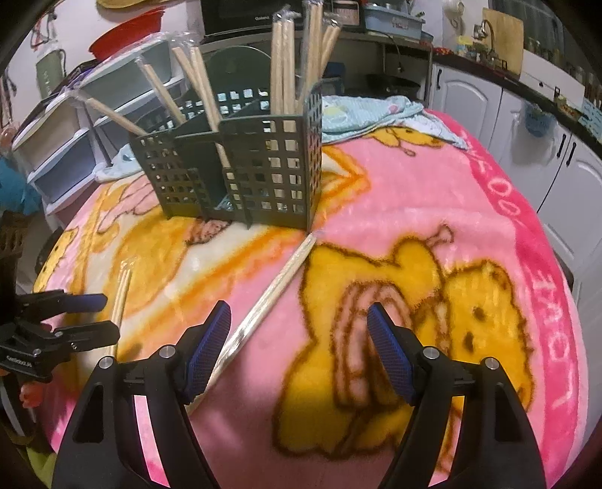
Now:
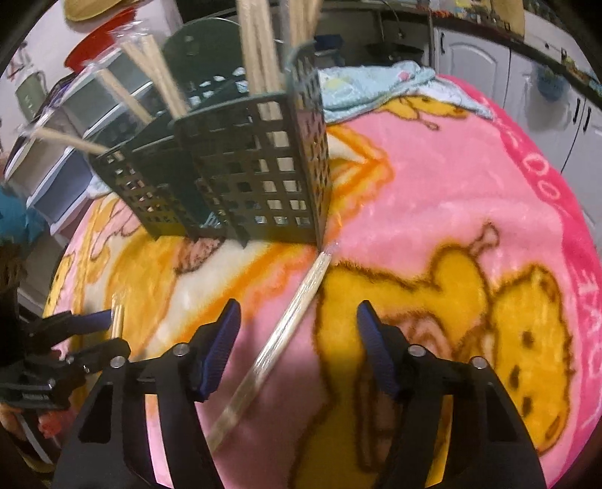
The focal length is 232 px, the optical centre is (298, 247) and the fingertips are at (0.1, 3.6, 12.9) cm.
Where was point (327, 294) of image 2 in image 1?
[312, 263]
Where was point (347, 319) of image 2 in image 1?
[327, 281]
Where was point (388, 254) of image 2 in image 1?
[360, 240]
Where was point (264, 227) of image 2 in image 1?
[267, 212]
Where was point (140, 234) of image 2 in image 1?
[153, 214]
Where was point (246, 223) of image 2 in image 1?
[254, 208]
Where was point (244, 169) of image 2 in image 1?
[263, 163]
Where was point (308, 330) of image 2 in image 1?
[296, 287]
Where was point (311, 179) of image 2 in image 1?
[308, 179]
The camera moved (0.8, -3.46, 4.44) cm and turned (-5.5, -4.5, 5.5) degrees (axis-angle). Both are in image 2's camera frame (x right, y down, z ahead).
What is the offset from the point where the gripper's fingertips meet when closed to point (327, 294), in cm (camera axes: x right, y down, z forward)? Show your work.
Same point in image 1: (312, 263)
Lens distortion: small
With the camera's turn undone = (312, 263) rotated by (5.5, 4.5, -5.5) degrees = (331, 238)
Shift in y = 238 - 294 = -56 px
Pixels from centre = 238 - 247 = -9 px
Depth = (focal length × move down - pixels from centre × move ahead) / shift = (232 × (-3.46) - (-9) × 4.44) / (-56) = (-802.72 - (-39.96)) / (-56) = -762.76 / (-56) = 13.6 cm
Right of the camera = (x - centre x) × depth / focal length = (327 - 298) × 13.6 / 232 = 1.7 cm
Down from the camera = (y - centre y) × depth / focal length = (294 - 247) × 13.6 / 232 = 2.8 cm
From the fingertips = (right, down, depth) - fingertips = (1.7, 2.8, 13.6) - (0.1, 3.6, 12.9) = (1.6, -0.8, 0.7) cm
Would closing now pinch that exact spot? maybe
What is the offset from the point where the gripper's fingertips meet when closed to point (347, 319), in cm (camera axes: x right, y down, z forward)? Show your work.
Same point in image 1: (327, 281)
Lens distortion: small
With the camera's turn undone = (327, 281) rotated by (5.5, 4.5, -5.5) degrees = (347, 255)
Shift in y = 255 - 319 = -64 px
Pixels from centre = 255 - 247 = 8 px
Depth = (focal length × move down - pixels from centre × move ahead) / shift = (232 × (-3.46) - 8 × 4.44) / (-64) = (-802.72 - 35.52) / (-64) = -838.24 / (-64) = 13.1 cm
Right of the camera ≈ 2.9 cm
Down from the camera ≈ 4.3 cm
From the fingertips = (right, down, depth) - fingertips = (2.9, 4.3, 13.1) - (0.1, 3.6, 12.9) = (2.8, 0.7, 0.2) cm
Would closing now pinch that exact spot? maybe
